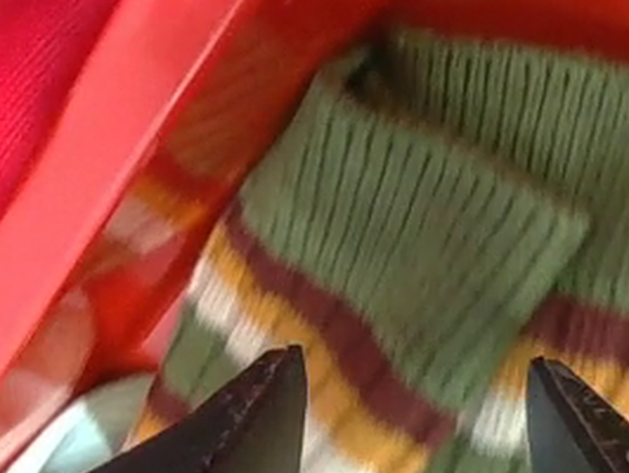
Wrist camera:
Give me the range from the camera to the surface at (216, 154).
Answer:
15.5 cm, roughly.
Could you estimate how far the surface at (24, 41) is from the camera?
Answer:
Estimated at 12.0 cm.
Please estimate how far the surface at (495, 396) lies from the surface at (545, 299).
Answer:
My estimate is 1.9 cm.
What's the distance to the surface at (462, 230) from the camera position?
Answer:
It's 15.0 cm away.
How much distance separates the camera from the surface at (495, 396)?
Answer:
That's 15.3 cm.
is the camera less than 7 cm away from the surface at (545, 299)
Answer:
Nope.
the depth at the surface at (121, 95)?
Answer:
The depth is 11.7 cm.
